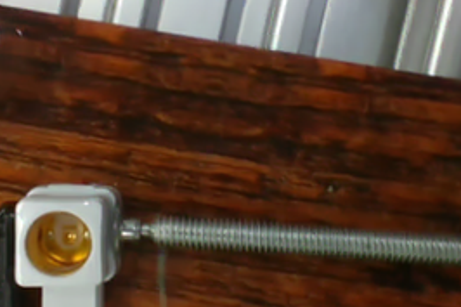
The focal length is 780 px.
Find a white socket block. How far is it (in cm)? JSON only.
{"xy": [90, 202], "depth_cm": 34.8}
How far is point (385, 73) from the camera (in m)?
0.385
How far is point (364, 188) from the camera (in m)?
0.387
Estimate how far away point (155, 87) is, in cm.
38.4
